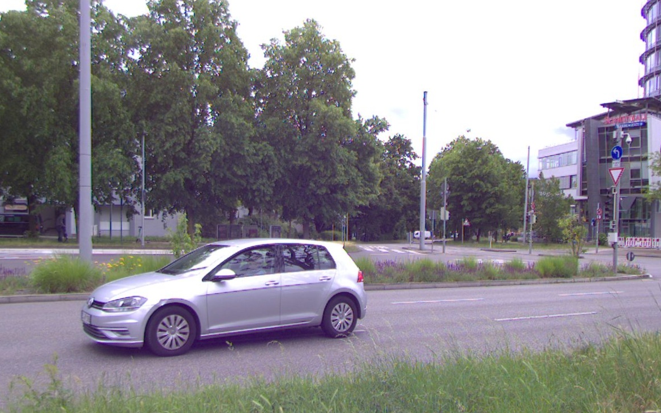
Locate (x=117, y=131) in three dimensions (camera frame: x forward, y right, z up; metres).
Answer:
(30.16, -11.63, 3.96)

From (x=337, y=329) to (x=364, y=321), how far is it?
1.46ft

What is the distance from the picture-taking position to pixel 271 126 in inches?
1335

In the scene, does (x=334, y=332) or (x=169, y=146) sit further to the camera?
(x=169, y=146)

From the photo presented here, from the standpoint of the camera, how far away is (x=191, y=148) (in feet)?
110

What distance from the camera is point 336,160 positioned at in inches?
1328

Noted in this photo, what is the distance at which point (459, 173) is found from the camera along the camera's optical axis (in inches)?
2489

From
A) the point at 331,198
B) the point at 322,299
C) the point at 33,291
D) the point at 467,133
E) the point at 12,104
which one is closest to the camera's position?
the point at 322,299

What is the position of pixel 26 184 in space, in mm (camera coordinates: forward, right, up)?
(32037, -17909, 1259)

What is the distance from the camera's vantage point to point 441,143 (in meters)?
78.3

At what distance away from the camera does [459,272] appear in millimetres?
18988

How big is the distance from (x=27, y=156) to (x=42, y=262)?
69.8ft

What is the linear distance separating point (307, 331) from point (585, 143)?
68.6m

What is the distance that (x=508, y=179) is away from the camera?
6281 cm

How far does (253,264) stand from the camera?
25.0ft

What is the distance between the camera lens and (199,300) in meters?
7.04

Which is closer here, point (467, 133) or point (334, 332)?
point (334, 332)

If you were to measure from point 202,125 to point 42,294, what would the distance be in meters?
20.5

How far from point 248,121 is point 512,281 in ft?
58.2

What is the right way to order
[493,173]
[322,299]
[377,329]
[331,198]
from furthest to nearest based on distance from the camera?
[493,173] > [331,198] > [377,329] > [322,299]

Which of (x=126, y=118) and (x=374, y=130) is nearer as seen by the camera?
(x=126, y=118)

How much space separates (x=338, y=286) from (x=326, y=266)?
1.13 feet

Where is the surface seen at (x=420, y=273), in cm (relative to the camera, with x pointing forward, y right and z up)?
(1824, 293, -212)
